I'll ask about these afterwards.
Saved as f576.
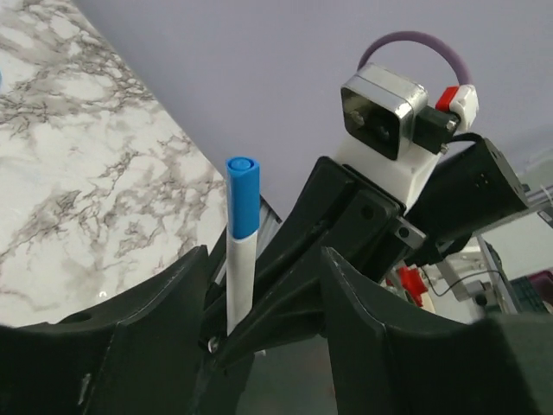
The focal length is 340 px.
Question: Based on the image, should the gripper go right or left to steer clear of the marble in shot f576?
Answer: Right

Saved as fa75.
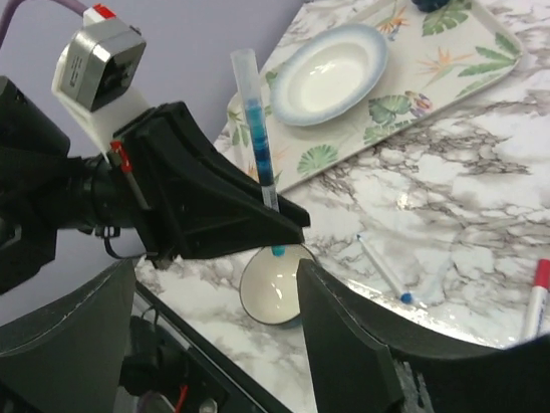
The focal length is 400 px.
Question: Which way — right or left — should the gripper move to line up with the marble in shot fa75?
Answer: Right

